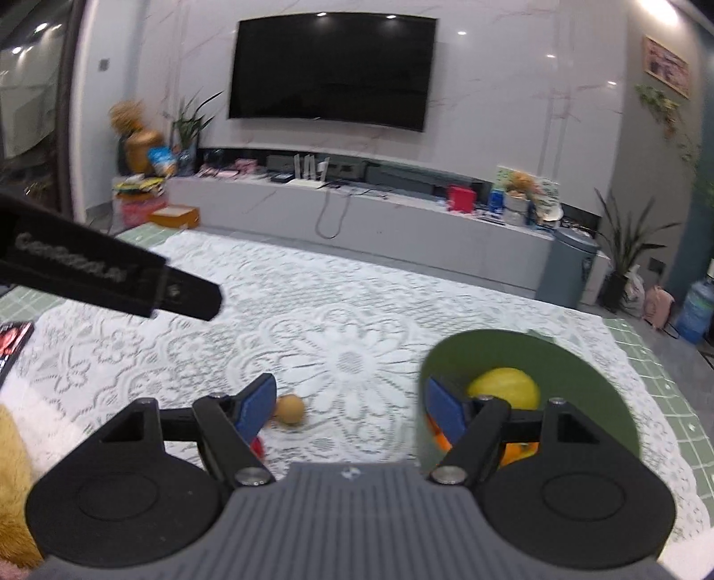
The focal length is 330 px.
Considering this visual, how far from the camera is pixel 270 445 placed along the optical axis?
0.25 metres

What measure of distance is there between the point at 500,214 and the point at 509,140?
0.44m

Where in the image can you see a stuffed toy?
[14,491]

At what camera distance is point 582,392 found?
25.1 cm

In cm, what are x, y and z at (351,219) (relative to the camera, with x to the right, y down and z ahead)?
(-0.2, -43.5, 175.0)

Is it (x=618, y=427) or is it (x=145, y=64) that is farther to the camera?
(x=145, y=64)

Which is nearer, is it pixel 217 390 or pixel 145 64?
pixel 217 390

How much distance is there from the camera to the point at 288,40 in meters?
1.50

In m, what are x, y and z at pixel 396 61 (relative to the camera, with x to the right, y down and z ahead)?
(0.240, -1.287, 1.454)

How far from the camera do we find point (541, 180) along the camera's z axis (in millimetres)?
1604

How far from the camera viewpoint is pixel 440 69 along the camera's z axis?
58.39 inches

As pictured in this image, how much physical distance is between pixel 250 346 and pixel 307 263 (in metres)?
0.25

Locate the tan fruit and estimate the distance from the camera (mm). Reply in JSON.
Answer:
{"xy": [290, 409], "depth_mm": 266}

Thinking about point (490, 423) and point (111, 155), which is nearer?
point (490, 423)

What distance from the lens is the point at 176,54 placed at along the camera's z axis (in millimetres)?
1708

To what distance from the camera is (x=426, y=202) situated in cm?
175.7

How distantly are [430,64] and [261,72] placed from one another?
0.99 meters

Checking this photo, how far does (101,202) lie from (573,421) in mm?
3156

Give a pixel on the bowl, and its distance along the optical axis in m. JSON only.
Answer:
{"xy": [576, 370], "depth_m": 0.260}

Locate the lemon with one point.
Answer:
[504, 388]

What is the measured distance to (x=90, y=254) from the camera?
0.220 feet
